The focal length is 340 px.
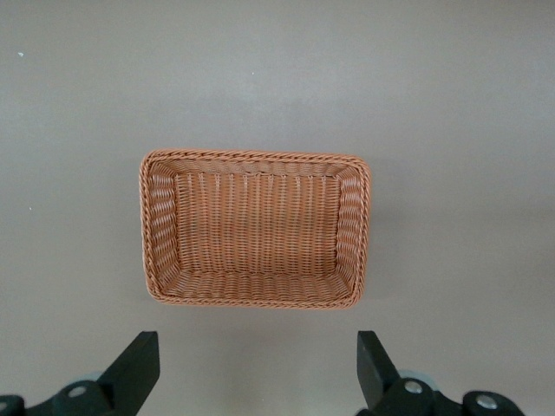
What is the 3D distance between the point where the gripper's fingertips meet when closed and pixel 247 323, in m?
0.453

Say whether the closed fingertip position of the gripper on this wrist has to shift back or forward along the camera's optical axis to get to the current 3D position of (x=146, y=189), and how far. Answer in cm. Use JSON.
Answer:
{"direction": "forward", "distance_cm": 32.9}

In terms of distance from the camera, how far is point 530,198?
55.7 cm

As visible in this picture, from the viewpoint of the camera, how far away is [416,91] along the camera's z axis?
1.724 ft

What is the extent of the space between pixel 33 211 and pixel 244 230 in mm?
353

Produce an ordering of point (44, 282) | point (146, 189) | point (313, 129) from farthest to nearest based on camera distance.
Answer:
point (44, 282), point (313, 129), point (146, 189)

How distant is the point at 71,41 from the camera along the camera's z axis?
1.667ft

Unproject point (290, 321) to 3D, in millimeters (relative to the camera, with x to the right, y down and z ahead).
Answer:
(19, 193, 593)

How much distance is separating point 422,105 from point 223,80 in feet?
1.037

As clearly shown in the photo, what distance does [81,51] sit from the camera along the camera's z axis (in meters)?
0.511

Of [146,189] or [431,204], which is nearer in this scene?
[146,189]

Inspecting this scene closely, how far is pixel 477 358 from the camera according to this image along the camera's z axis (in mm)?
609

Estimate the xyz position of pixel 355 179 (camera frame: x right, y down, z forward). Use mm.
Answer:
(115, -49, 516)

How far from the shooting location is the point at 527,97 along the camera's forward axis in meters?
0.528

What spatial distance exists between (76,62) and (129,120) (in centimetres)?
11.4

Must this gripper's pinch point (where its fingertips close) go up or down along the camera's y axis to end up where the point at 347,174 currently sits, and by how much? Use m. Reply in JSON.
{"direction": "up", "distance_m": 0.121}

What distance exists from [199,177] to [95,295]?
280mm

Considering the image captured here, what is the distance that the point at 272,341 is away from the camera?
1.967 feet

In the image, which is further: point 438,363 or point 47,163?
point 438,363

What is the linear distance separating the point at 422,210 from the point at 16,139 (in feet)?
2.198

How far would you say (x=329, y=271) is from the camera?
58.1 centimetres

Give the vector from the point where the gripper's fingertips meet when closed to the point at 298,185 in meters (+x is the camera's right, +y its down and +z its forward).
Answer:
(0.041, -0.105, 0.388)

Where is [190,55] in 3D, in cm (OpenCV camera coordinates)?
(-13.8, -24.1, 51.3)

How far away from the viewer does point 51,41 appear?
1.667 feet

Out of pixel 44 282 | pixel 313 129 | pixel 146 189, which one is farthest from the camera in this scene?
pixel 44 282

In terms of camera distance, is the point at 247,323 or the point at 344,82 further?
the point at 247,323

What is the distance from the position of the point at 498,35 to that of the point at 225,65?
422 millimetres
